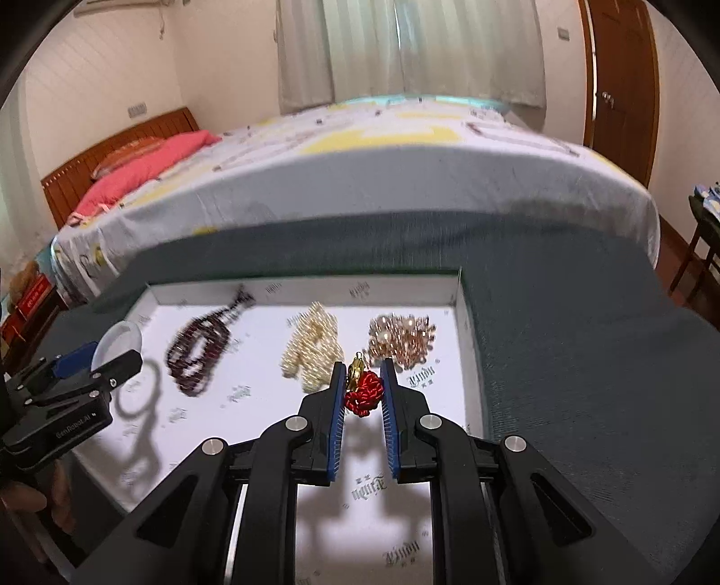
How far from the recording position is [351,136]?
434 millimetres

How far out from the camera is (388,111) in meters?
0.81

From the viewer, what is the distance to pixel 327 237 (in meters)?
0.33

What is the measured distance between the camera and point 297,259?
0.30 m

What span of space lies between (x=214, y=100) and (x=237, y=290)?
2150 millimetres

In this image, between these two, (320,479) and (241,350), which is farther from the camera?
(241,350)

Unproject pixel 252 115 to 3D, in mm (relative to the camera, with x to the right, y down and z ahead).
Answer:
(-784, -1313, 1511)

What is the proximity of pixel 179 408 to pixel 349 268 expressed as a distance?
17.3 cm

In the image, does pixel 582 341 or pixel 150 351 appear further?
pixel 150 351

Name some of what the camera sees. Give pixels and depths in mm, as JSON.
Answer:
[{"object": "red knot charm", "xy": [366, 396], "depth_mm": 106}]

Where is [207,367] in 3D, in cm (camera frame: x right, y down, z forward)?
(-12.3, 5.2, 18.8)

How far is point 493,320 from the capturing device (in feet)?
0.65

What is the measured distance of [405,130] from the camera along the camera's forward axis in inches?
16.90

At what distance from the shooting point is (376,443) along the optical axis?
0.459 ft

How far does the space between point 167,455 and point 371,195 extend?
373 millimetres

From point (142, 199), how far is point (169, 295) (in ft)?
1.79

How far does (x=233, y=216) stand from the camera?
42.0 centimetres

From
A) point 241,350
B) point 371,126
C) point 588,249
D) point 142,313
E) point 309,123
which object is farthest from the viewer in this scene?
point 309,123
